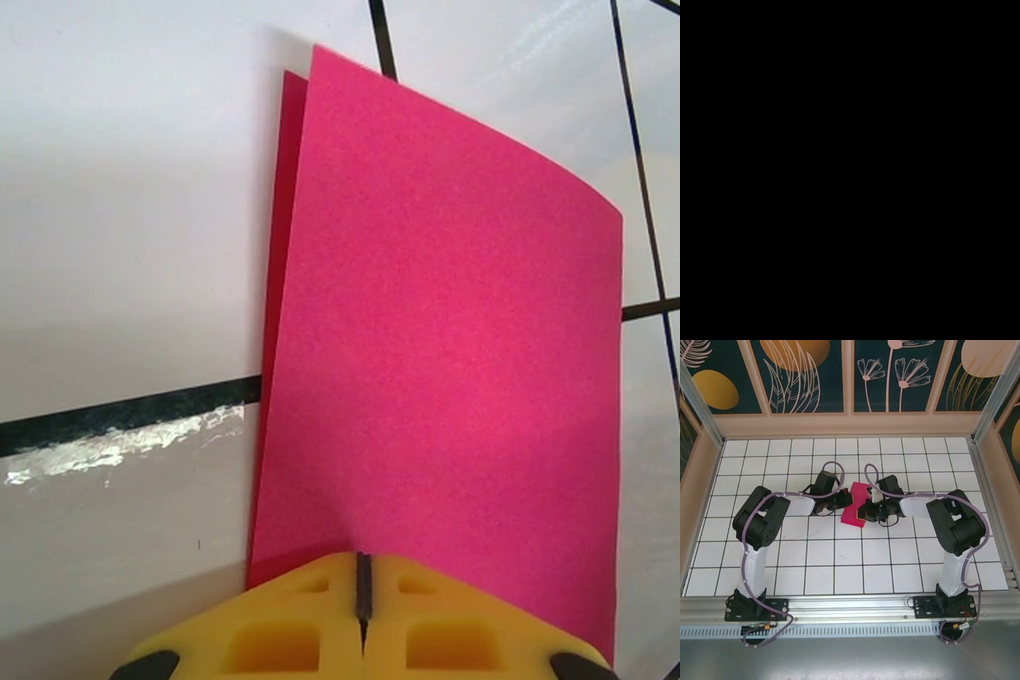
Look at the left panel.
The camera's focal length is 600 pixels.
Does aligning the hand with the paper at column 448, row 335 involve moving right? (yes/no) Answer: yes
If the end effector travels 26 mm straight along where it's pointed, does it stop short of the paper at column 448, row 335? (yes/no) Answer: yes
